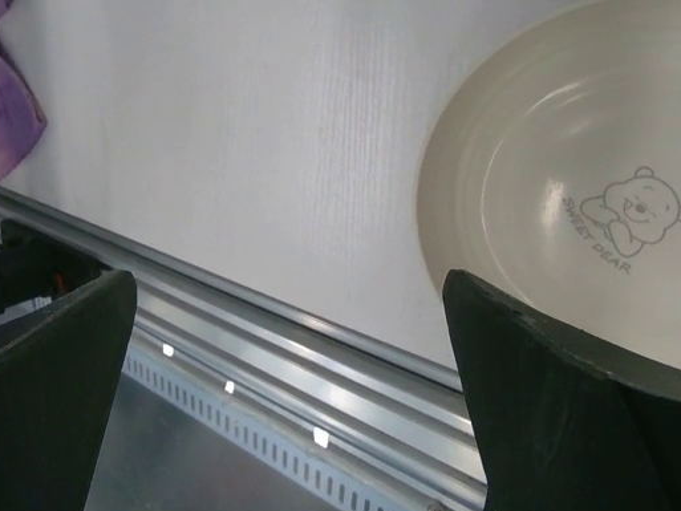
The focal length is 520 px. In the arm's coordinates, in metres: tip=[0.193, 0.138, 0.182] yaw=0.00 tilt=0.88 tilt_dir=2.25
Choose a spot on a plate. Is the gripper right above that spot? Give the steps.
Plate: at (574, 171)
Spot straight below the gripper: (477, 188)
Error right in the image: about 0.046 m
Error up in the image: about 0.013 m
Image right, in the arm's axes = (cos(yaw), sin(yaw)) = (cos(0.00), sin(0.00)) = (1.000, 0.000)
Image up, in the arm's axes = (-sin(yaw), cos(yaw)) = (0.000, 1.000)
Move = error right * image right + error up * image up = 0.046 * (1.000, 0.000) + 0.013 * (0.000, 1.000) = (0.046, 0.013) m
Goal = tip + move = (0.193, 0.138) + (0.046, 0.013) = (0.239, 0.151) m
Length of the move = sqrt(0.046^2 + 0.013^2) = 0.048 m
Lined up (within 0.02 m)? 0.048 >= 0.02, so no
